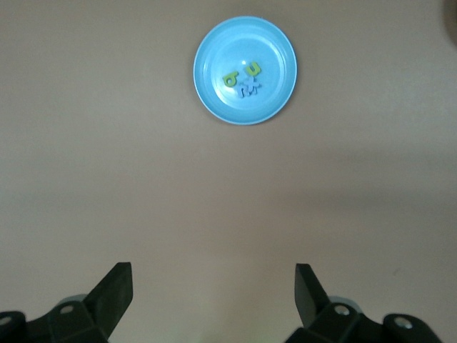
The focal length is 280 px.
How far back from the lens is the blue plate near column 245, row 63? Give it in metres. 0.544
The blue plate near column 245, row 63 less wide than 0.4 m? yes
